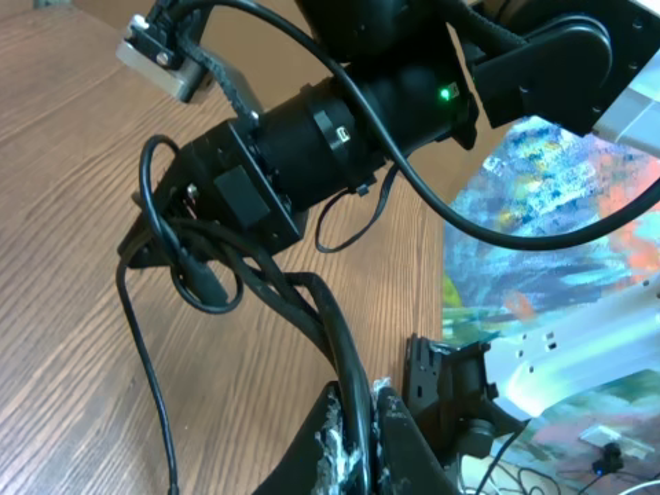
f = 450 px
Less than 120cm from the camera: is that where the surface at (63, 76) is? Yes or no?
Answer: Yes
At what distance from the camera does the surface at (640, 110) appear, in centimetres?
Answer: That's 20.2cm.
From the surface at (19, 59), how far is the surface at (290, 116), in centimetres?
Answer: Around 66.5cm, point to point.
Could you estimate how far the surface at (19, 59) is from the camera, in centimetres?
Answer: I'd estimate 68.9cm.
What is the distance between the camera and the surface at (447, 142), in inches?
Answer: I'd say 33.5in.
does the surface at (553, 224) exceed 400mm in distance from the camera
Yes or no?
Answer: Yes
